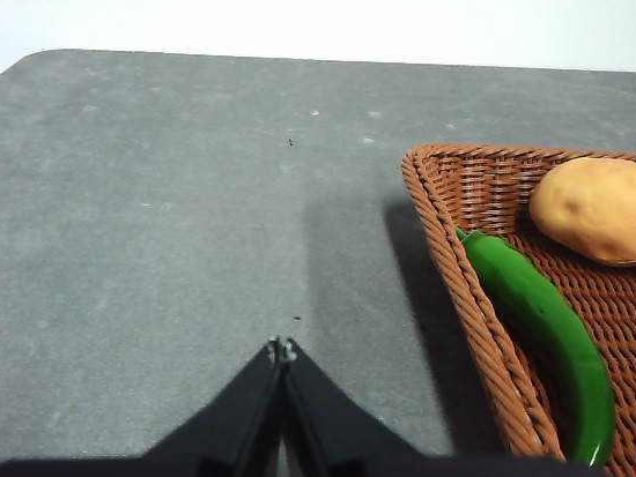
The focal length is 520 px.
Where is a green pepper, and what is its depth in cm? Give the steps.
Location: (546, 332)
Opposite edges: (500, 238), (609, 455)
Size in pixels = √((609 − 500)² + (455 − 238)²) = 243 px
True size ≈ 12.5 cm
Distance from the camera = focal length × true size ÷ size in pixels = 520 × 12.5 ÷ 243 = 26.7 cm
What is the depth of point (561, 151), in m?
0.356
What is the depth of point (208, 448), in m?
0.080
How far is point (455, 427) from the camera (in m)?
0.251
